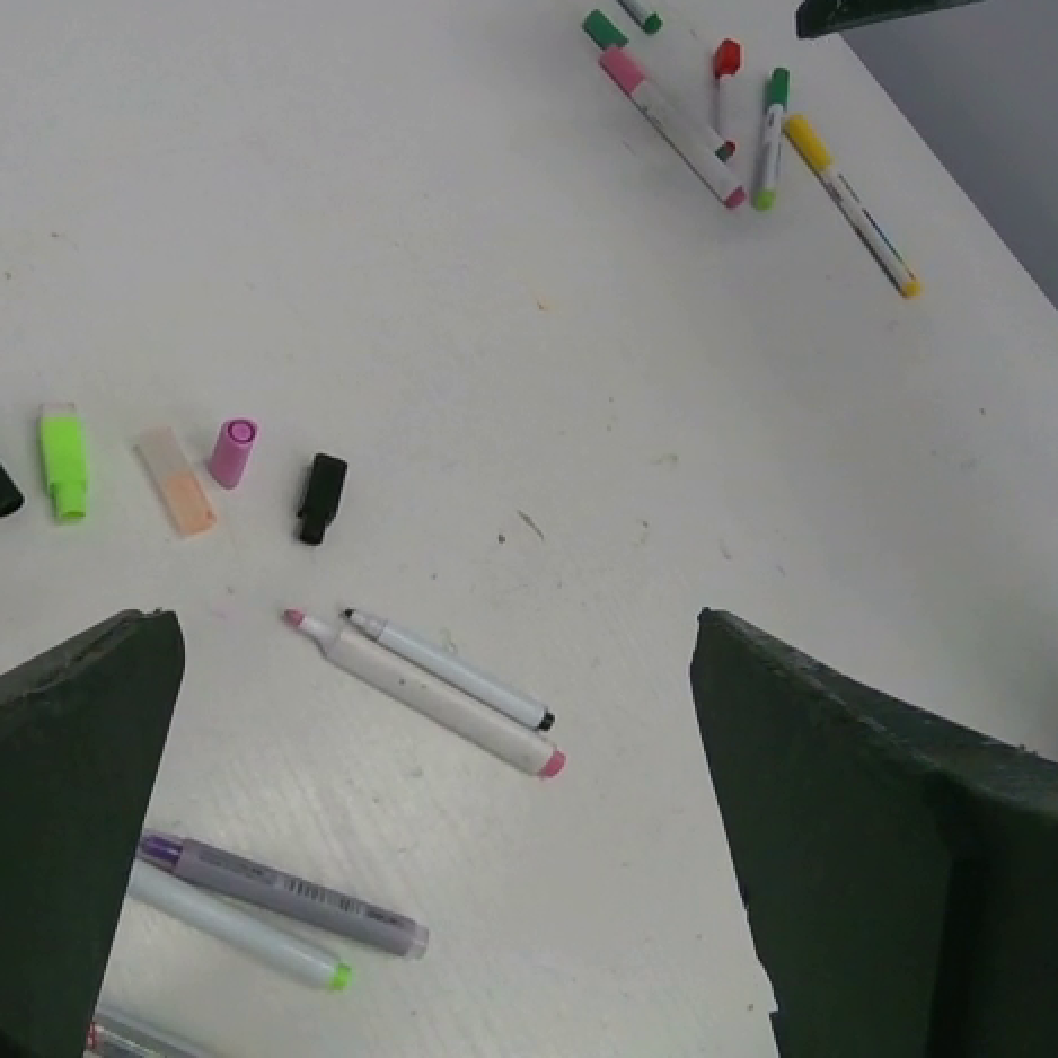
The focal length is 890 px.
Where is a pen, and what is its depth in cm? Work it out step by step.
Position in the image: (416, 650)
Endpoints: (344, 612), (552, 725)
Span in the image = √((552 − 344)² + (725 − 612)²) = 237 px
Actual span ≈ 8.6 cm
Distance = focal length × actual span / span in the image = 890 × 8.6 / 237 = 32.3 cm
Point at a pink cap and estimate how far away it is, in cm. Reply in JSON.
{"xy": [240, 431], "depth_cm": 29.9}
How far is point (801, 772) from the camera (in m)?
0.103
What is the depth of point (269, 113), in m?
0.407
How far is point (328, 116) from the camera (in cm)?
42.0
